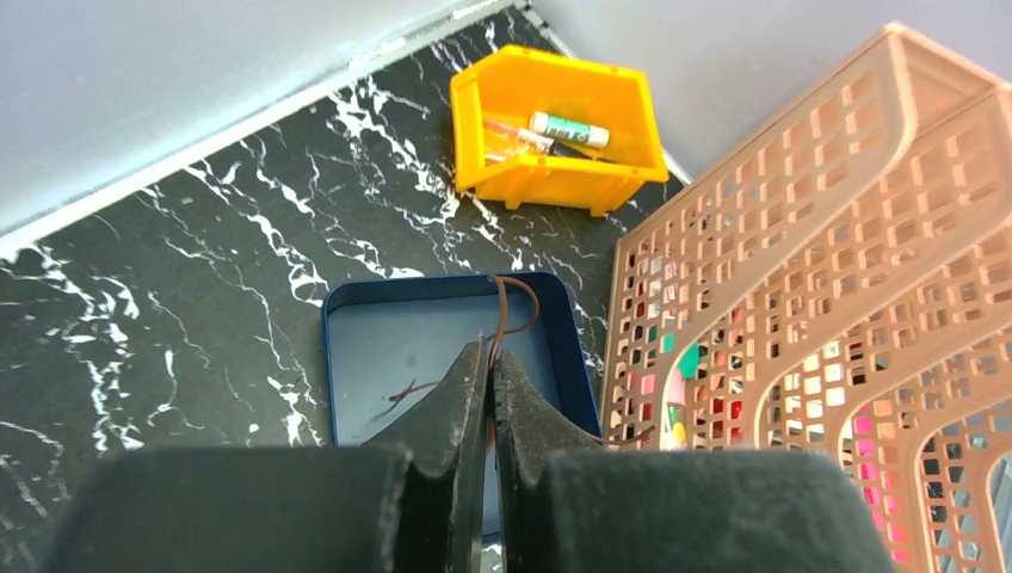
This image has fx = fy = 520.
Prompt: Identify the one closer to the camera: the dark blue tray seen at (402, 322) or the yellow bin seen at (525, 80).
Response: The dark blue tray.

Prompt: What would you say the width of the yellow bin seen at (525, 80) is? No need to be exact.
Response: 0.19m.

